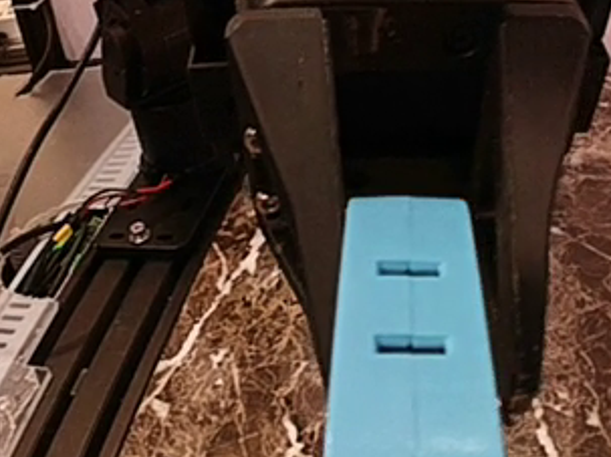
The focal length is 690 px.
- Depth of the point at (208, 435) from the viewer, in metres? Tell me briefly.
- The camera sees the point at (208, 435) at a depth of 0.313 m.
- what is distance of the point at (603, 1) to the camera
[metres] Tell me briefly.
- The point at (603, 1) sits 0.151 m from the camera.
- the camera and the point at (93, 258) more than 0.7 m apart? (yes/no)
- no
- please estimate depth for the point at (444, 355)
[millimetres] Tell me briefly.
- From the lens, the point at (444, 355) is about 67 mm away.
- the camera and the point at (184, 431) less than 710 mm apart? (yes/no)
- yes
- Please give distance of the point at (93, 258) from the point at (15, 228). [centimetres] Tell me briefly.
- The point at (93, 258) and the point at (15, 228) sit about 8.2 cm from each other.
